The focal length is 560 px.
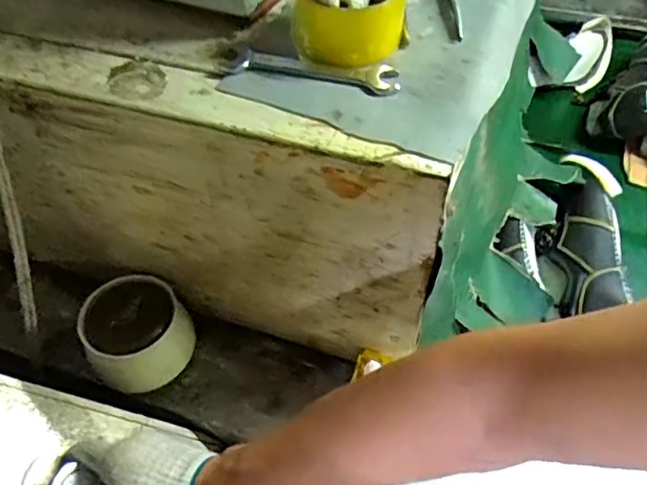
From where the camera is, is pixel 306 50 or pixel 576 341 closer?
pixel 576 341

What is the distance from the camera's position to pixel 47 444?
0.550 metres

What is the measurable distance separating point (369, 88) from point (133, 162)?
0.738 feet

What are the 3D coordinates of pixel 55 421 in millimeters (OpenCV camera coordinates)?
(-271, 181, 564)

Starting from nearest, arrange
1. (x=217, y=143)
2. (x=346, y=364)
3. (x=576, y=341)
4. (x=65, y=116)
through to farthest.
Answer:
(x=576, y=341), (x=217, y=143), (x=65, y=116), (x=346, y=364)

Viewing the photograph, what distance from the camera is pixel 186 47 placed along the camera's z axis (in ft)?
1.618

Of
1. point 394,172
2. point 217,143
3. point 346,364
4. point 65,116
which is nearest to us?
point 394,172

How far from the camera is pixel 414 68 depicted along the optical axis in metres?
0.467

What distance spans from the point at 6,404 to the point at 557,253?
67.5cm

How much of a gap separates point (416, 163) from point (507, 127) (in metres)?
0.459

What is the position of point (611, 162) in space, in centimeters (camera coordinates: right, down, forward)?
(47.6, -13.3, 92.4)

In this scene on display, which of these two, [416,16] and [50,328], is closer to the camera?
[416,16]

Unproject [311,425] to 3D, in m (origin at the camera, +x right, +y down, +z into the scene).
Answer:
(-0.008, 0.131, 0.399)

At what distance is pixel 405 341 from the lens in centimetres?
59.4

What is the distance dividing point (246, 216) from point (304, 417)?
0.192 meters

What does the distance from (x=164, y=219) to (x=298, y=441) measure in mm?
270

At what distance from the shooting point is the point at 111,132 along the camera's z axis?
48.9 centimetres

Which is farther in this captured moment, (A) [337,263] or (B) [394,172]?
(A) [337,263]

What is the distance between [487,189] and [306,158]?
30.0 cm

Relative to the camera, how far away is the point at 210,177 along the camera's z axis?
483 mm

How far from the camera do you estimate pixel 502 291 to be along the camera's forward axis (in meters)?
0.706

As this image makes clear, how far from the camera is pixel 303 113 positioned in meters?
0.438

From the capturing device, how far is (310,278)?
1.818 ft
